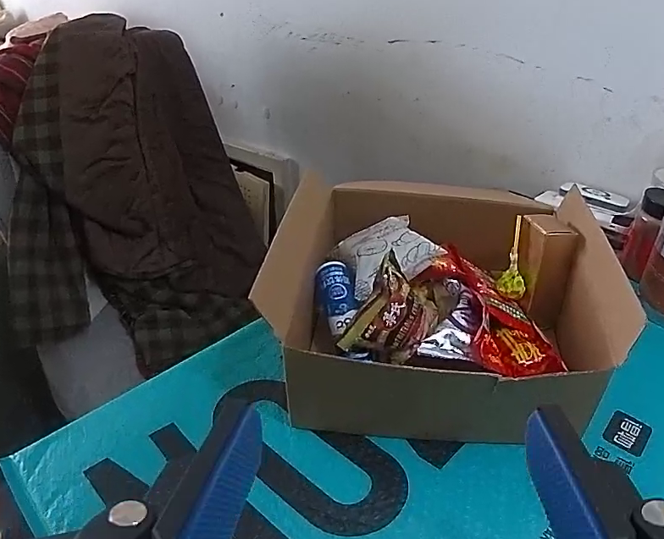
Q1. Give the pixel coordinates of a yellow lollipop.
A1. (511, 282)

